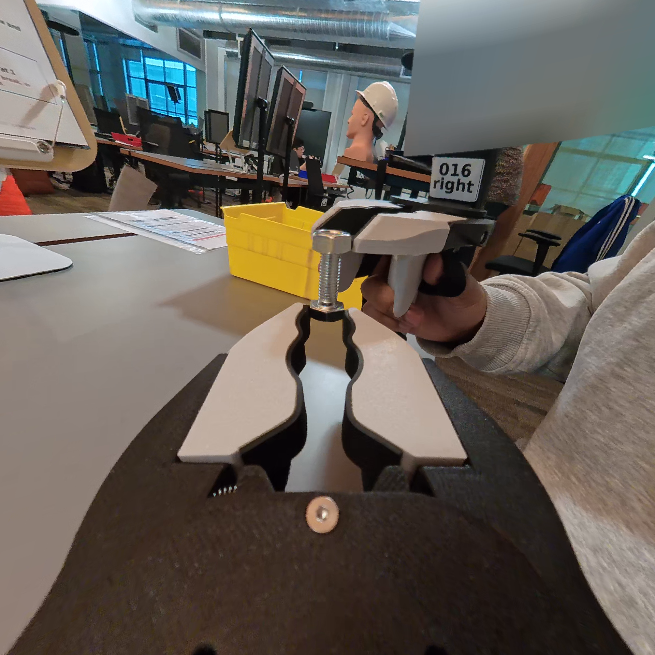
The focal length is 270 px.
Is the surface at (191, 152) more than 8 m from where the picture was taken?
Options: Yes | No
No
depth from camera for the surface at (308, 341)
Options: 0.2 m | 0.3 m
0.3 m
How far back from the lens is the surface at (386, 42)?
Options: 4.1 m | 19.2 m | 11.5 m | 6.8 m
4.1 m
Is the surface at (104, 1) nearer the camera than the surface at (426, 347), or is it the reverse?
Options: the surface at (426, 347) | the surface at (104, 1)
the surface at (426, 347)
